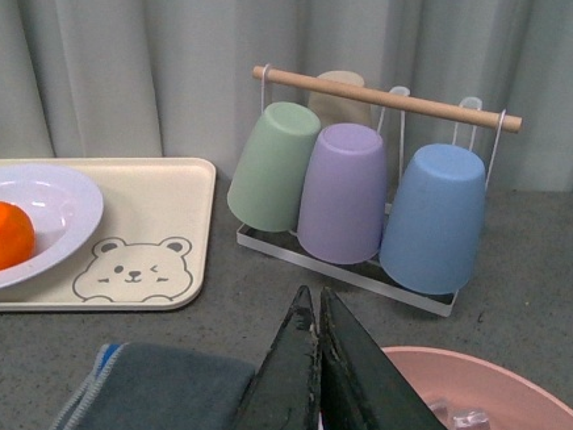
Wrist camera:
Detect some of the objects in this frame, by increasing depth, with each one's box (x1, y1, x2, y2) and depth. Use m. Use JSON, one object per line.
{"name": "blue cup", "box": [380, 143, 485, 295], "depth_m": 0.397}
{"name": "purple cup", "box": [297, 124, 388, 264], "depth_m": 0.425}
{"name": "green cup", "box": [227, 101, 321, 231], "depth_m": 0.472}
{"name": "cup drying rack", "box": [237, 64, 522, 317], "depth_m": 0.501}
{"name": "beige cup", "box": [308, 70, 373, 128], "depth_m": 0.528}

